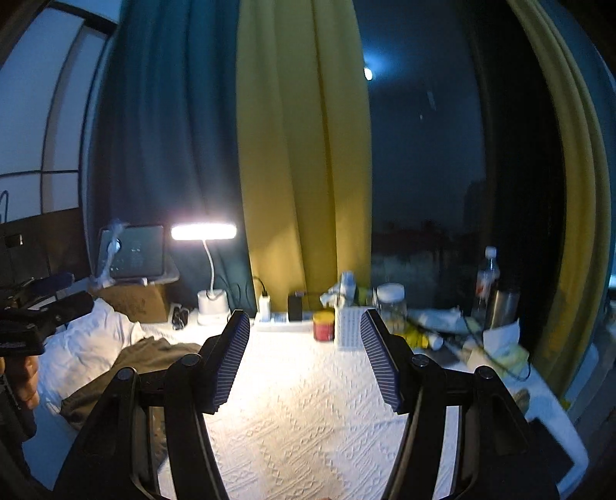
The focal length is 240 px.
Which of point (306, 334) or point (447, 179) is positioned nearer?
point (306, 334)

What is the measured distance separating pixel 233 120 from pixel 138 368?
0.65m

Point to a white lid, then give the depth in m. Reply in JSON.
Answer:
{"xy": [390, 293], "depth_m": 0.506}

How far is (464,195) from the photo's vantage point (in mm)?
754

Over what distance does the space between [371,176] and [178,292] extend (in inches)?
26.67

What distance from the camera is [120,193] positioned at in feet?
2.09

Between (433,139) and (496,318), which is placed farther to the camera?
(433,139)

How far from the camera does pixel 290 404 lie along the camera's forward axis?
1.193ft

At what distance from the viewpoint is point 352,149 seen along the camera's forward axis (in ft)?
1.55

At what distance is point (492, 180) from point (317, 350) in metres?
0.93

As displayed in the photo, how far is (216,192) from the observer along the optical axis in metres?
0.58

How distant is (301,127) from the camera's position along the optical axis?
0.53 m

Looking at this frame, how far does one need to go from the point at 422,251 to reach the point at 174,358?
82.6cm

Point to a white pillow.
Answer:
[80,346]

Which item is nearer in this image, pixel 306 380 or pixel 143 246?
pixel 306 380

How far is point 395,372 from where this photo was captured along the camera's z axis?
7.0cm

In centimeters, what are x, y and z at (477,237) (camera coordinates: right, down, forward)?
(68.3, -5.3, 75.9)

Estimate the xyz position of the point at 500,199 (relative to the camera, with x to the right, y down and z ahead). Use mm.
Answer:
(787, -206, 700)

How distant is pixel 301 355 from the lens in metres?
0.52
